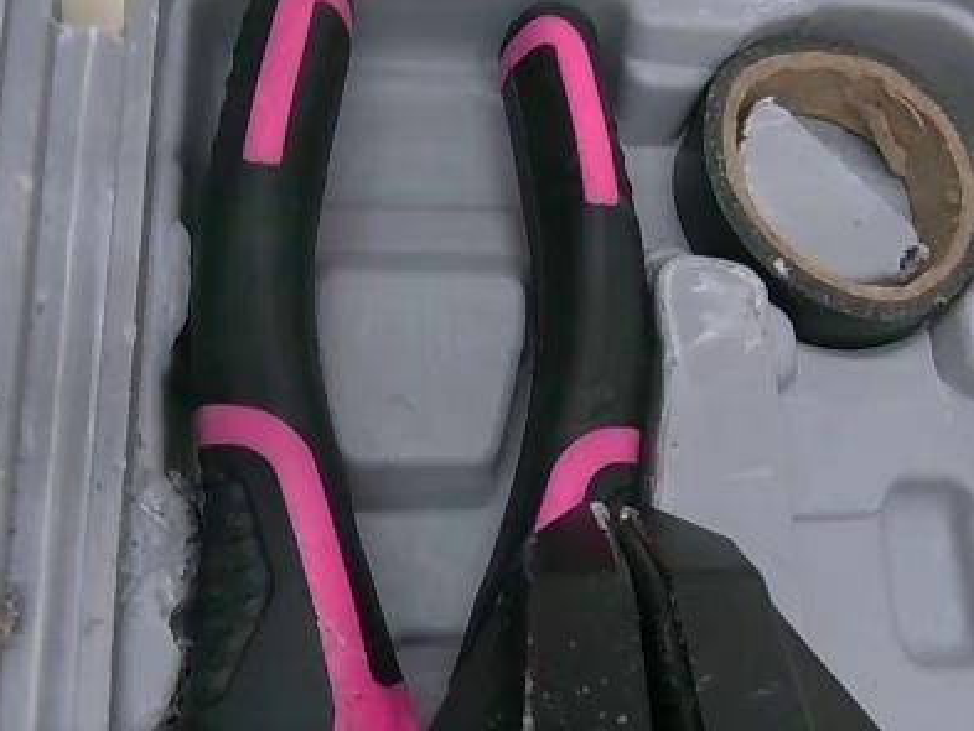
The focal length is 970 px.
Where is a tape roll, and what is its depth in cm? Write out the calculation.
Pixel: (838, 189)
Edge pixels: (709, 85), (957, 294)
Size in the image = sqrt((957 - 709)^2 + (294 - 85)^2) = 324 px
True size ≈ 4.2 cm
Depth = focal length * true size / size in the image = 970 * 4.2 / 324 = 12.6 cm
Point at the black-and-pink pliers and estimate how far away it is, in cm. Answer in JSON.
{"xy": [281, 578], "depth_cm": 9.5}
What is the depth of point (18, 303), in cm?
10.0
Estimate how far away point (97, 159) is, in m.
0.11
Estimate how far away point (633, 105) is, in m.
0.13
